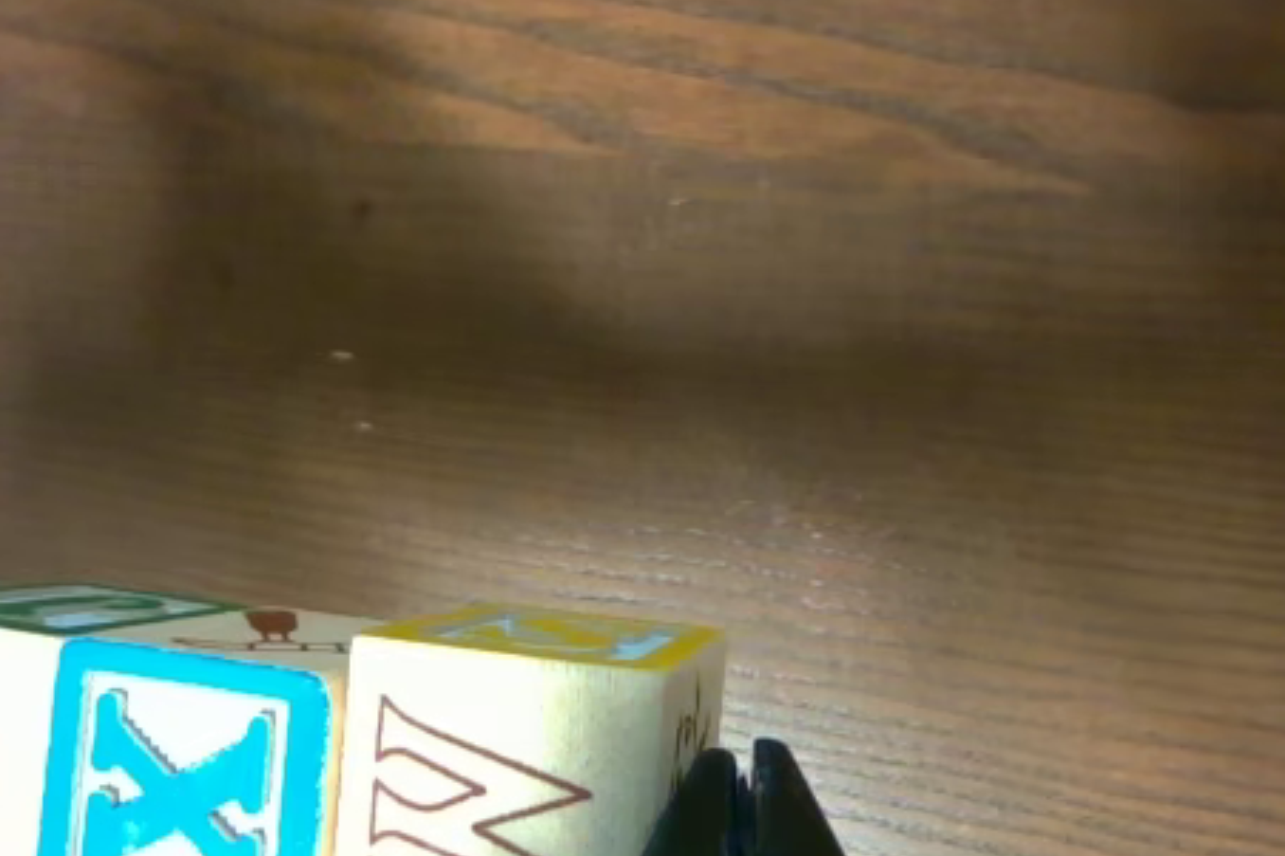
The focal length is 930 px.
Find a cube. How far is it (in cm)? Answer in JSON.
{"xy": [533, 715], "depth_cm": 8.2}
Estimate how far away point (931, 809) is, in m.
0.186
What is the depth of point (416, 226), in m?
0.213
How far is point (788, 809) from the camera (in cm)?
7.9
